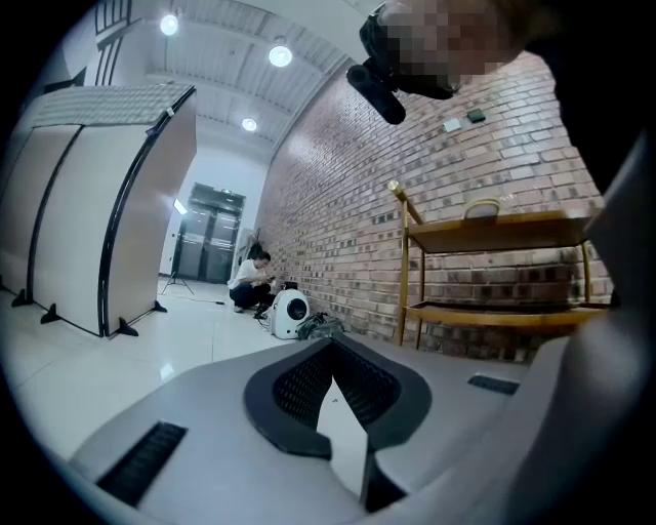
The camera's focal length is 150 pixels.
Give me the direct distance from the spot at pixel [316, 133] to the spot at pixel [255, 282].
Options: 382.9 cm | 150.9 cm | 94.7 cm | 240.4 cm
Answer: 240.4 cm
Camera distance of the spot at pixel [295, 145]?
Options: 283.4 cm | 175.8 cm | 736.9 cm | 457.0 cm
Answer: 283.4 cm
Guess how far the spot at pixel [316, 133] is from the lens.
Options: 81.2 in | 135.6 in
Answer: 81.2 in
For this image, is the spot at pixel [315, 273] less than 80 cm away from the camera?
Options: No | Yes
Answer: No
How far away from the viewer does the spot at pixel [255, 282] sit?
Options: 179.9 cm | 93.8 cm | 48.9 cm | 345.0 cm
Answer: 179.9 cm
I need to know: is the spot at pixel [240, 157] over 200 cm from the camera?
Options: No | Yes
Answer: Yes
